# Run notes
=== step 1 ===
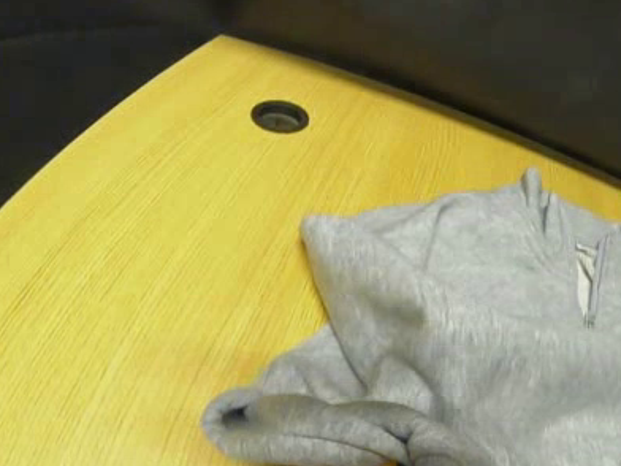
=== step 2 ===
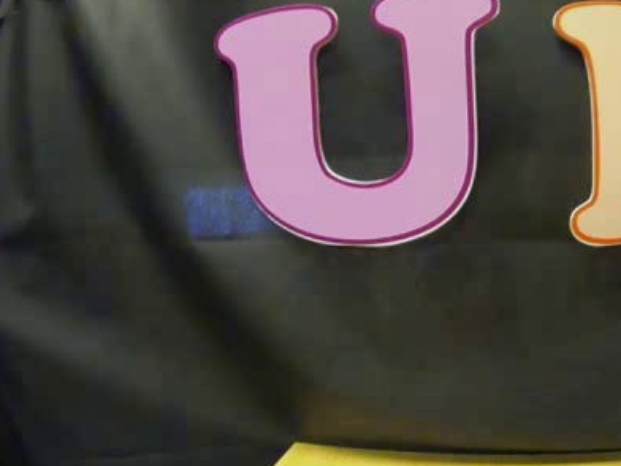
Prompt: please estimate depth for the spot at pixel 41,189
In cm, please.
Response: 58.6

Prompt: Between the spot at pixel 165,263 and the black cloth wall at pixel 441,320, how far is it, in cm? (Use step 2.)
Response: 33.2

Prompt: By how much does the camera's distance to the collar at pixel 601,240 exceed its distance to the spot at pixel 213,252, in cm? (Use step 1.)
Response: 7.6

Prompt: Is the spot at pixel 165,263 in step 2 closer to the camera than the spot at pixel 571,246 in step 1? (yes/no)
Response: No

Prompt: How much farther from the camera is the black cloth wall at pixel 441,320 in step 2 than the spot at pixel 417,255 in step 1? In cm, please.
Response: 18.1

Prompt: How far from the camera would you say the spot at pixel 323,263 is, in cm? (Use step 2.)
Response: 55.0

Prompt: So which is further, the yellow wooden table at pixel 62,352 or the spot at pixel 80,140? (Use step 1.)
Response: spot at pixel 80,140

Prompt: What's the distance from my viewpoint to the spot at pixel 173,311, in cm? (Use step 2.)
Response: 60.4

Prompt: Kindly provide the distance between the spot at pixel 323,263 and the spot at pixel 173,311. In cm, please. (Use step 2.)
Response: 20.5

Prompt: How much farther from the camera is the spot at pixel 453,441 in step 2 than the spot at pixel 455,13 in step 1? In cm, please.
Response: 14.6

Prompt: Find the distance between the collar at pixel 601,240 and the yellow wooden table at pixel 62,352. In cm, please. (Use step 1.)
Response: 44.8

